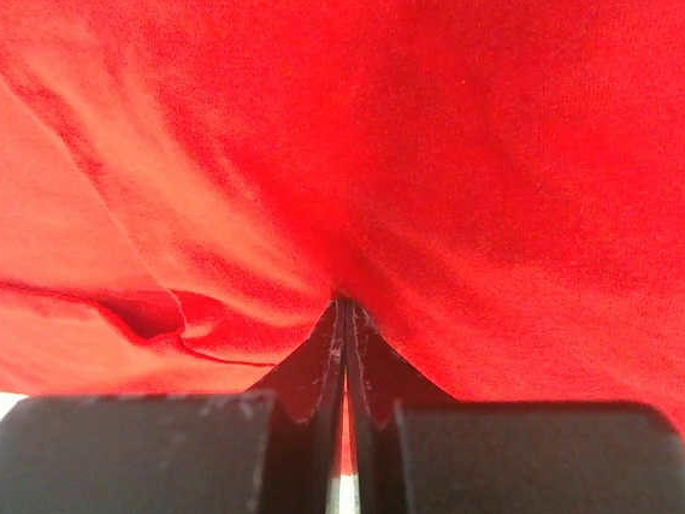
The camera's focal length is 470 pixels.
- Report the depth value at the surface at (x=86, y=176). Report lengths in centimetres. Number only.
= 14.7
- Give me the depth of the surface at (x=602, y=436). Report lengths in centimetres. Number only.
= 3.2
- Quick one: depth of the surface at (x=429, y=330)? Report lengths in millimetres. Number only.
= 143
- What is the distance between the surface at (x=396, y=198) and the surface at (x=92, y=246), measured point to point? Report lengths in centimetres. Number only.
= 12.3
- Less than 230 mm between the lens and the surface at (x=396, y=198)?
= Yes
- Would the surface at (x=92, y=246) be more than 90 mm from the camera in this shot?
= Yes
